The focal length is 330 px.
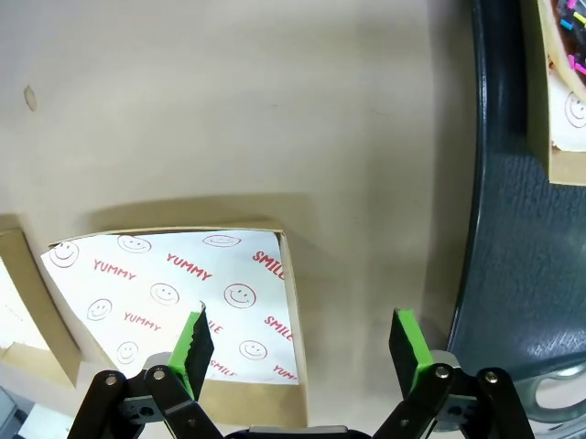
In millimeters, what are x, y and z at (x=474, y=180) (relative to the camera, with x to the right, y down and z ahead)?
(77, -20, 129)

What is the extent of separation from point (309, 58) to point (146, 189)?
0.100 metres

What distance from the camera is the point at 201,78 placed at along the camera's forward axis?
0.419ft

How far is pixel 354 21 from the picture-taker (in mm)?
112

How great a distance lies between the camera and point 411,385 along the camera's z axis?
3.91 inches

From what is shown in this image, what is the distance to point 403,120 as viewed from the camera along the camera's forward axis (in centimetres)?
12.8

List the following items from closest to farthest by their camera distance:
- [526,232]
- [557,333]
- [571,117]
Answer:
[571,117], [526,232], [557,333]

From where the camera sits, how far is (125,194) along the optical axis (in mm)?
156

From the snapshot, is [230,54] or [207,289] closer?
[230,54]

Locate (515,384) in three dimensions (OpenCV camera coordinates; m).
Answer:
(0.164, 0.118, 0.191)

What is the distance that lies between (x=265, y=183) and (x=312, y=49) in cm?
6.1

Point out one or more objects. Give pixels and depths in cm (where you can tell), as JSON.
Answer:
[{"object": "empty box", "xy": [173, 292], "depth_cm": 17.8}, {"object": "sprinkled dark donut", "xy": [568, 37]}]

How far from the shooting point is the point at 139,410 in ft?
0.289

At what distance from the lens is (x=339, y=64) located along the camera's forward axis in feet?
0.396

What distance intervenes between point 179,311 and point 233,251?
0.059m

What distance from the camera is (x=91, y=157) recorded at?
0.148 m

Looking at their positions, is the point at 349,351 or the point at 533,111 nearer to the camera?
the point at 533,111

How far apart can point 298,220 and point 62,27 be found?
0.530ft
